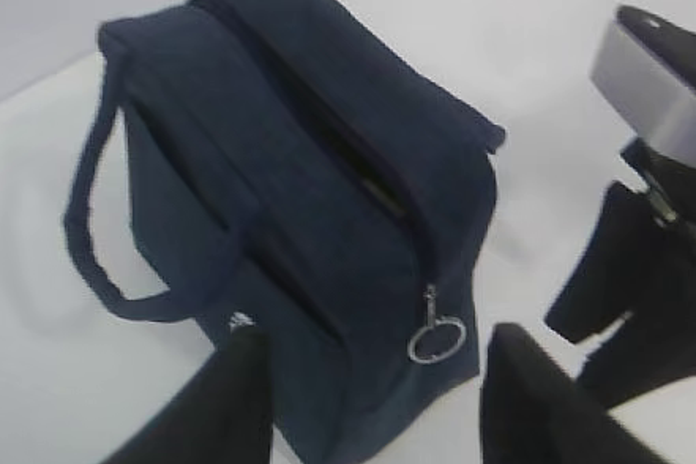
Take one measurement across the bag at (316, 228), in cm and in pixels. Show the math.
Physical size: about 24.8 cm
Opposite edges: (104, 55), (477, 359)
Size in the image = sqrt((477 - 104)^2 + (359 - 55)^2) = 481 px
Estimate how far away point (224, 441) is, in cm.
8.8
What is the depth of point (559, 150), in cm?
58.5
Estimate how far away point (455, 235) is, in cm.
32.8
